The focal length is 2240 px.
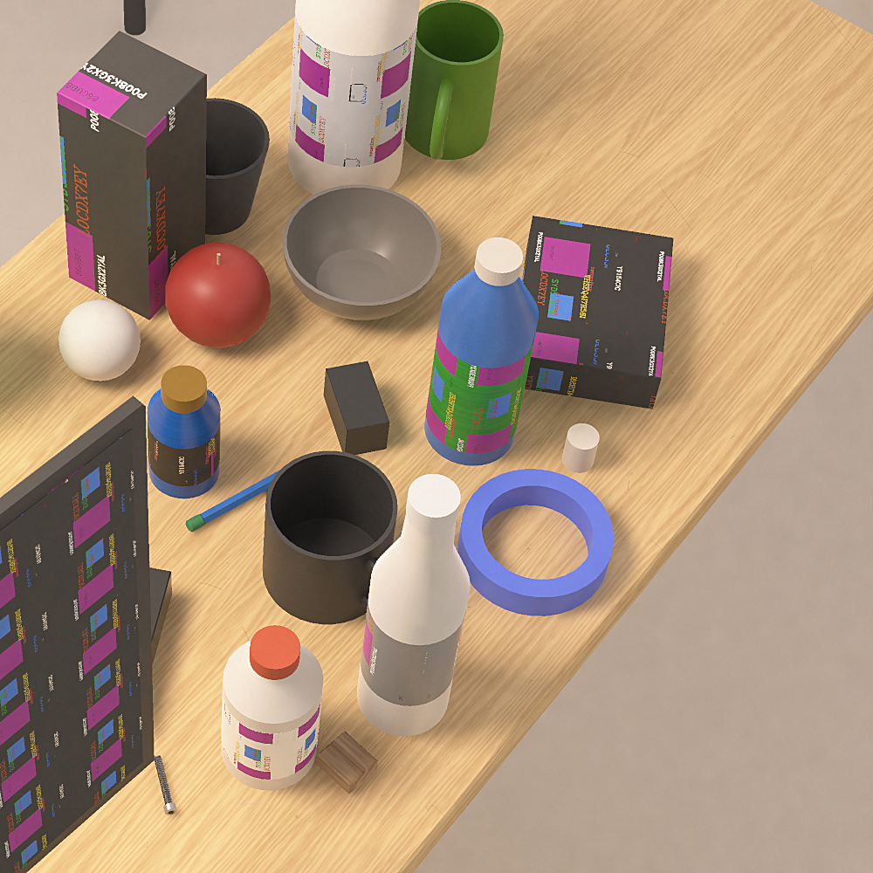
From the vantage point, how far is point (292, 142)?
1.694 metres

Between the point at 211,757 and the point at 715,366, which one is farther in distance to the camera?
the point at 715,366

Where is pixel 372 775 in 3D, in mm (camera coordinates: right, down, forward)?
(-41, 215, 1425)

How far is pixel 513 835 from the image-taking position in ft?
7.494

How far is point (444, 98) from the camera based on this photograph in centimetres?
165.8

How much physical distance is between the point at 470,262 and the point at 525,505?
22.1 cm

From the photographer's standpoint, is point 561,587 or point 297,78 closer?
point 561,587

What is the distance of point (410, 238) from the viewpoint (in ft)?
5.450

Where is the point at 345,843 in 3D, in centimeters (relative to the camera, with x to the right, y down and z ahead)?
(-5.7, 25.3, 139.5)

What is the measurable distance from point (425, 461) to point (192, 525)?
17.3 centimetres

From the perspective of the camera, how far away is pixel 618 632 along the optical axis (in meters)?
2.438

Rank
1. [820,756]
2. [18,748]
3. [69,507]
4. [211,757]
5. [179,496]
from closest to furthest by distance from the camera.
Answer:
1. [69,507]
2. [18,748]
3. [211,757]
4. [179,496]
5. [820,756]

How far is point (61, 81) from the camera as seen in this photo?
2.843 meters

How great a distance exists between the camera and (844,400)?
265.5 cm

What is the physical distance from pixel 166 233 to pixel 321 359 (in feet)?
0.473

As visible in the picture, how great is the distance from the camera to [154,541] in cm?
151.2

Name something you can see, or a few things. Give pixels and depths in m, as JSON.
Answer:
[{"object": "mug", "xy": [326, 523], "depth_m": 1.529}, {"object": "bottle", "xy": [271, 710], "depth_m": 1.338}]

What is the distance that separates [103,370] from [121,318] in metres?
0.038
